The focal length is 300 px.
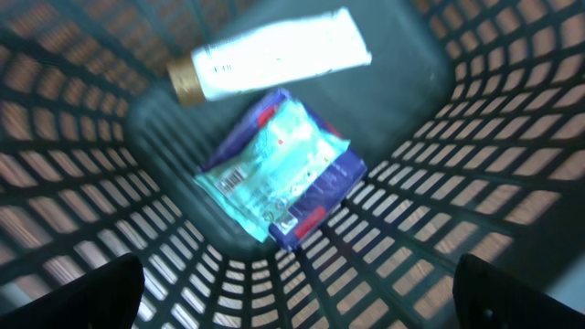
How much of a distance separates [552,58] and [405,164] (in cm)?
14.4

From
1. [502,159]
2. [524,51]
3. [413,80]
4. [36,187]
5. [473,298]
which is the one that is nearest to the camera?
[473,298]

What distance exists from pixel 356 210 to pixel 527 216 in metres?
0.150

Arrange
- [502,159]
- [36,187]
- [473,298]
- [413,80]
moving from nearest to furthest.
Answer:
[473,298]
[36,187]
[502,159]
[413,80]

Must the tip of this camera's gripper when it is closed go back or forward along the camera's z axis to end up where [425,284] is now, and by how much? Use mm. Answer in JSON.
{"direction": "forward", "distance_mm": 74}

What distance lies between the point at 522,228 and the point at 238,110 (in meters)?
0.279

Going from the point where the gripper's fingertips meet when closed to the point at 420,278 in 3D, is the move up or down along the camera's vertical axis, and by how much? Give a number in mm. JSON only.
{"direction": "down", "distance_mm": 34}

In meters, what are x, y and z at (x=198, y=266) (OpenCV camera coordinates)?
(-0.087, 0.093, 0.272)

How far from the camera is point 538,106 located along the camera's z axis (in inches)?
8.81

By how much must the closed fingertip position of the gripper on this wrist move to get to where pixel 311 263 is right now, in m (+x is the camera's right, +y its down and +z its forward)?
(0.017, 0.056, 0.176)

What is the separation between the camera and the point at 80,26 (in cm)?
19.4

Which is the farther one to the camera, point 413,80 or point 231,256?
point 413,80

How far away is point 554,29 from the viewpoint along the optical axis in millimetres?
239

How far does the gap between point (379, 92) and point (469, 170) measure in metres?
0.168

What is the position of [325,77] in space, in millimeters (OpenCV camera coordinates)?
(38, -105, 354)

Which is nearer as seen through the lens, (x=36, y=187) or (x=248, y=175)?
(x=36, y=187)

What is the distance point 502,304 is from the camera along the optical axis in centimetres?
6.9

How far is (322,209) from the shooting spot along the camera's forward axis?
29.8 cm

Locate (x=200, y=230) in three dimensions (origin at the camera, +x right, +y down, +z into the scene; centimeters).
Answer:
(-10.2, 7.1, 32.5)

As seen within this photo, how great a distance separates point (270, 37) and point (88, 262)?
0.832ft

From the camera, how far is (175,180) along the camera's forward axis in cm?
33.2

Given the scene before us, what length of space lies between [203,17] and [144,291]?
0.241 meters

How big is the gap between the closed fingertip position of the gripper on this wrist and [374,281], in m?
0.126

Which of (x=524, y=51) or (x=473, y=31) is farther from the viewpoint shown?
(x=473, y=31)

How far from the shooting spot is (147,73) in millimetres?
291

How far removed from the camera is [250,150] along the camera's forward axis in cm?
27.7

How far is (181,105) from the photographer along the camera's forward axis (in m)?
0.331
